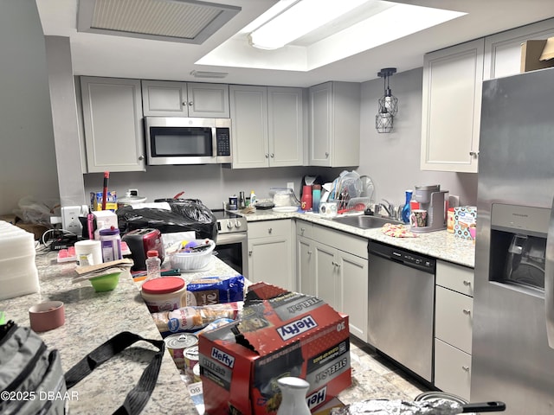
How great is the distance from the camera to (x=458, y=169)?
8.14ft

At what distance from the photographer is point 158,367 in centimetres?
87

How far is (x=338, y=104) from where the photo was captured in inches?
143

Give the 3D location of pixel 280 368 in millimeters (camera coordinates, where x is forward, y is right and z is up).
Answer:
(709, 6, -295)

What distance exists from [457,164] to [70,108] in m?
2.33

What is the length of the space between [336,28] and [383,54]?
1.24 ft

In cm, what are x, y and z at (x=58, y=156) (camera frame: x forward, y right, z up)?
(215, -121, 29)

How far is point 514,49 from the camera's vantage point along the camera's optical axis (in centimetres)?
210

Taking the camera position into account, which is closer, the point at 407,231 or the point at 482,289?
the point at 482,289

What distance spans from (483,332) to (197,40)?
2066 mm

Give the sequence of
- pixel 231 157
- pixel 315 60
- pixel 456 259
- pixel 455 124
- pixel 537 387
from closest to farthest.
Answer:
pixel 537 387
pixel 456 259
pixel 455 124
pixel 315 60
pixel 231 157

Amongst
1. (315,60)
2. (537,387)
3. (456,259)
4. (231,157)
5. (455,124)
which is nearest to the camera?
(537,387)

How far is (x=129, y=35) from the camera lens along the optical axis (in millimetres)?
1981

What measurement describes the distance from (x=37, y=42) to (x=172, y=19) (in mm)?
1988

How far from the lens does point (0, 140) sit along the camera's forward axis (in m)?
3.06

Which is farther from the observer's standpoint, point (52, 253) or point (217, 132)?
point (217, 132)

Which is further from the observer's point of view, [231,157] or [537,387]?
[231,157]

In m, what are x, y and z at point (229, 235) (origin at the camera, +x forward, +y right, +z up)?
(3.39, -0.41, -0.25)

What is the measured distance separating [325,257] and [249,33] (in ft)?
5.98

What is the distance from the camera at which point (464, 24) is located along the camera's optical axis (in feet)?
6.59

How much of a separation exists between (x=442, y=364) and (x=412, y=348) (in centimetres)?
23

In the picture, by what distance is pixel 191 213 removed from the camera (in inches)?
94.3

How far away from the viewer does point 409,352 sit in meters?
2.47
